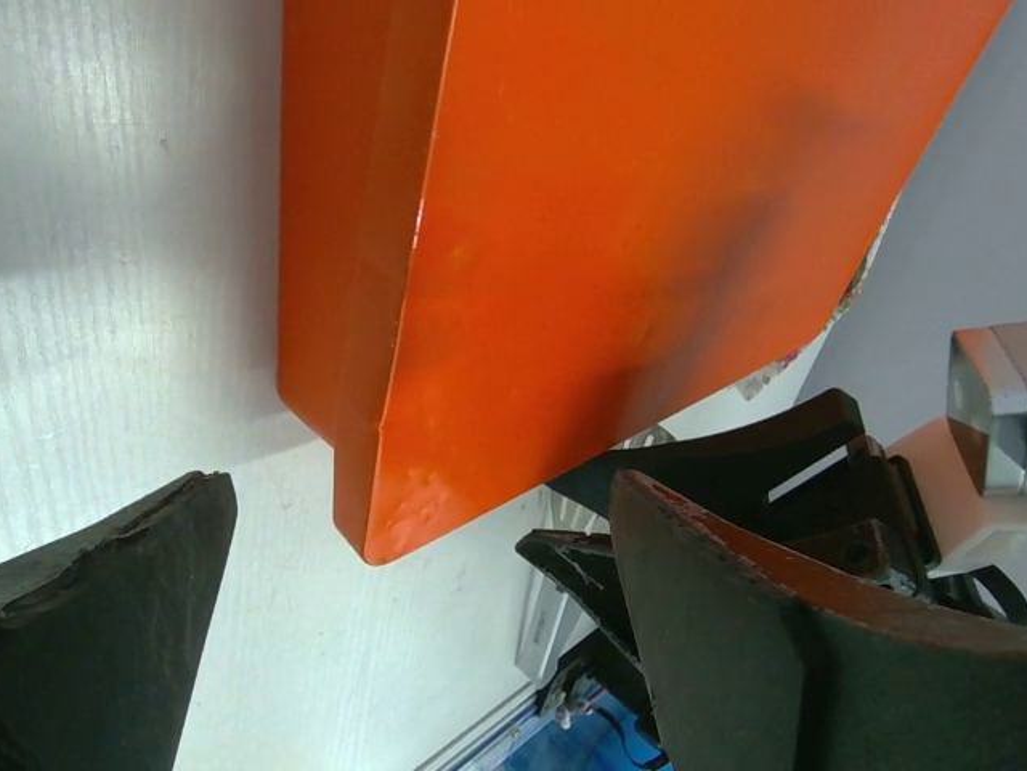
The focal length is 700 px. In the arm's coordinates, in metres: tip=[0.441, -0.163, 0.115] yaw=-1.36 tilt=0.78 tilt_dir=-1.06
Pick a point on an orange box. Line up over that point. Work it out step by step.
Orange box: pixel (633, 193)
Going straight down, the gripper lands at: (202, 312)
Gap right in the image ≈ 0.101 m
Gap up in the image ≈ 0.029 m
Image right, in the arm's axes = (cos(yaw), sin(yaw)) = (cos(-1.36), sin(-1.36)) = (0.209, -0.978)
Image up, in the arm's axes = (-sin(yaw), cos(yaw)) = (0.978, 0.209)
Move = gap right × image right + gap up × image up = 0.101 × (0.209, -0.978) + 0.029 × (0.978, 0.209) = (0.049, -0.093) m
Goal = tip + move = (0.441, -0.163) + (0.049, -0.093) = (0.490, -0.256) m
Distance to move = √(0.049² + (-0.093)²) = 0.105 m
Lined up before the move (within 0.02 m)? 0.105 ≥ 0.02, so no
